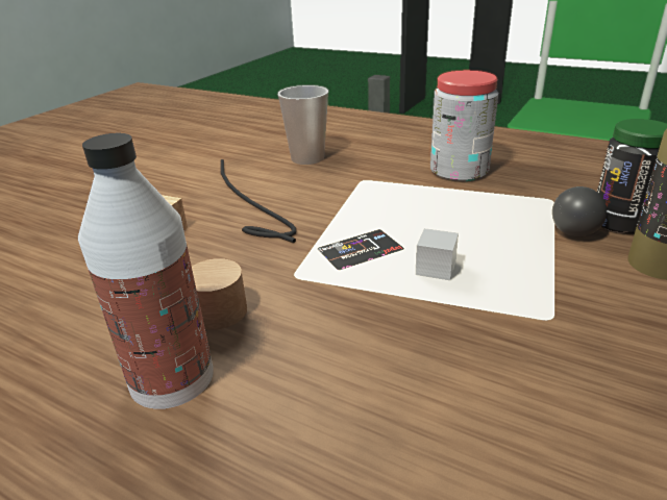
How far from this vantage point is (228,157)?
2.848ft

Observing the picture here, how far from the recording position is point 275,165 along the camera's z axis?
83.3cm

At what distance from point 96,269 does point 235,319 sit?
0.17m

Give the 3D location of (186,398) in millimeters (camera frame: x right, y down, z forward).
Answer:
(-116, 117, 420)

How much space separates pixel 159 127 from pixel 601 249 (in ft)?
2.60

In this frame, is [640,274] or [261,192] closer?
[640,274]

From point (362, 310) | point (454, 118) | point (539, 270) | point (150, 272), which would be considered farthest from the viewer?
point (454, 118)

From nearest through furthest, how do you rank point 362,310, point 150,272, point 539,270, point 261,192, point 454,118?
1. point 150,272
2. point 362,310
3. point 539,270
4. point 454,118
5. point 261,192

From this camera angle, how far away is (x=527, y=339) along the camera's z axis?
469 mm

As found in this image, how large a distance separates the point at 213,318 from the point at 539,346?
290 millimetres

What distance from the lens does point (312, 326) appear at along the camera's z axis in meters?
0.49

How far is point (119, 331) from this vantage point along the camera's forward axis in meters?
0.38

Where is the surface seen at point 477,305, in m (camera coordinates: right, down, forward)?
(0.138, 0.053, 0.511)

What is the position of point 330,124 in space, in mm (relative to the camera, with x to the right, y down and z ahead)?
(-5, -233, 990)

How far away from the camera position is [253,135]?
0.95 metres

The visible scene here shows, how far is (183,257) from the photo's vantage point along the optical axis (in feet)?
1.25

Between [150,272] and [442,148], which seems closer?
[150,272]

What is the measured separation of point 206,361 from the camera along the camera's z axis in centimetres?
43.1

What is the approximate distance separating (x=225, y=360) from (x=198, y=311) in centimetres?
7.1

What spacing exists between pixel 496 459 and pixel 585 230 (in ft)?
1.05

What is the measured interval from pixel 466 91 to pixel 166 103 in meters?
0.72

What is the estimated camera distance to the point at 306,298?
0.53m
